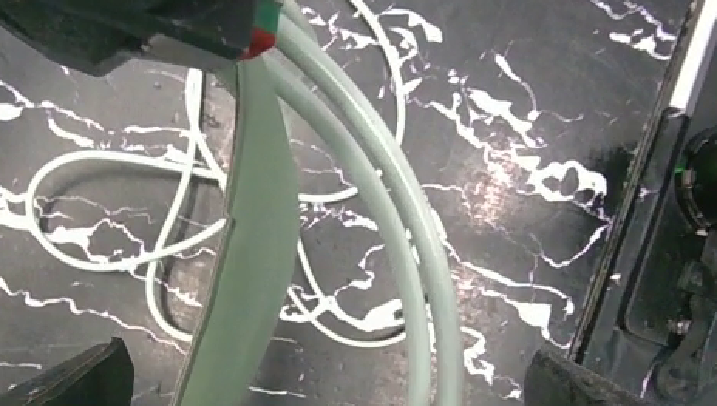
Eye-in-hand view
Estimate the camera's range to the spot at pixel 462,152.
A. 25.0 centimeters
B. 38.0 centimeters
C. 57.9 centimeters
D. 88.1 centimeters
B.
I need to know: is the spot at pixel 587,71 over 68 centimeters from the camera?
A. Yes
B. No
B.
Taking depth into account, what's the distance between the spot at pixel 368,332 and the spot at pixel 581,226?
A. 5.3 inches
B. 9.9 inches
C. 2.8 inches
A.
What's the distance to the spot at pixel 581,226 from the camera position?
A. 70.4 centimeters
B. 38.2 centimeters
B.
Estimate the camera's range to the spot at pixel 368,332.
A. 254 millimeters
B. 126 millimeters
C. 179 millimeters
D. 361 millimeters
D.
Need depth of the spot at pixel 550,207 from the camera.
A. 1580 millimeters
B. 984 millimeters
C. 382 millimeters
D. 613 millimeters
C.
